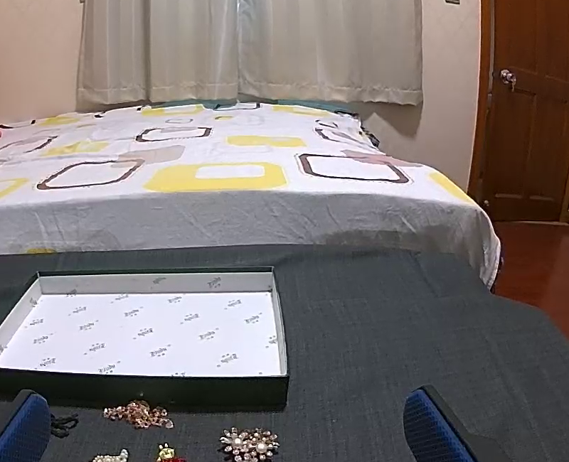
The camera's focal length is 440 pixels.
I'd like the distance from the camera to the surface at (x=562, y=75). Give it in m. ~2.0 m.
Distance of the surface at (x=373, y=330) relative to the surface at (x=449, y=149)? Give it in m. ~2.0 m.
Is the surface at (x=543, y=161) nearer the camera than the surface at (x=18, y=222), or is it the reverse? The surface at (x=18, y=222).
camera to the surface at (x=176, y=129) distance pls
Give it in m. ~1.4 m.
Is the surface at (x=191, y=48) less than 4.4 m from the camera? Yep.
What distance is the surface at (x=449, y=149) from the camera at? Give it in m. ~2.2 m.
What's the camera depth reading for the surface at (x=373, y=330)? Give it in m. ~0.5 m.
